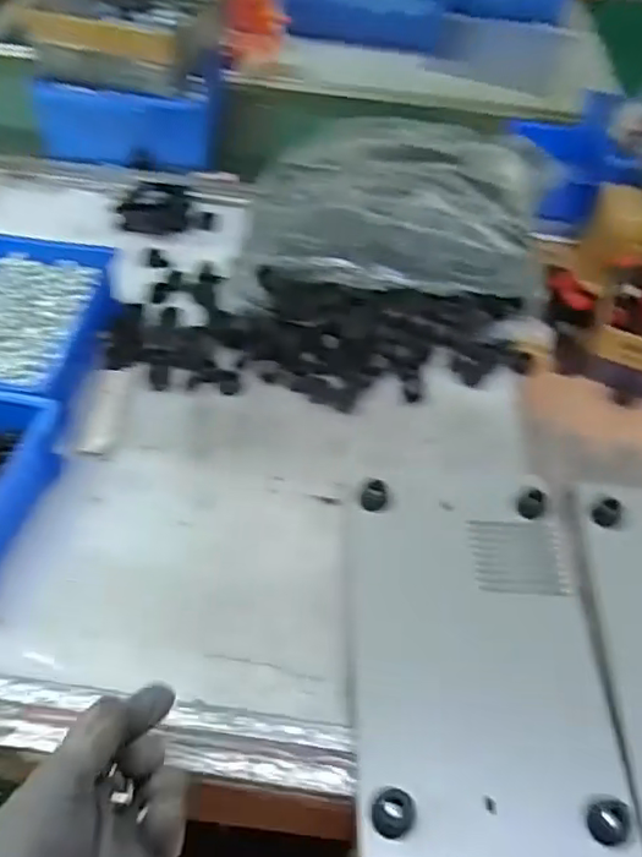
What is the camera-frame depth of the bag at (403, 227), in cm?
70.0
